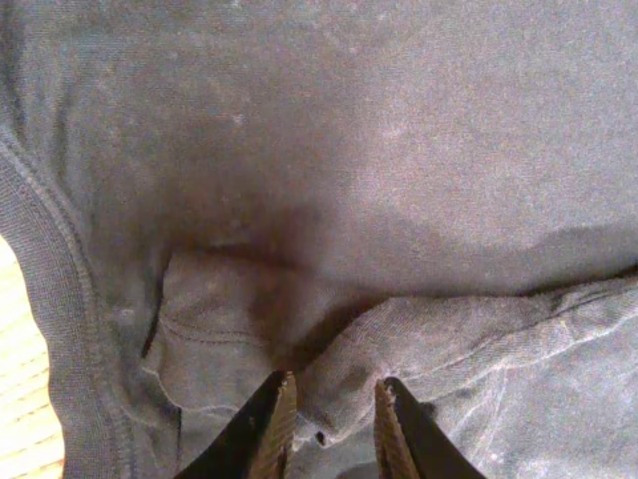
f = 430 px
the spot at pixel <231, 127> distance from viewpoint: 13.5 cm
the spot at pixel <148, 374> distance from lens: 14.6 cm
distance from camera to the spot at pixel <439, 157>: 14.0 cm
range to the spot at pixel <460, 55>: 13.6 cm
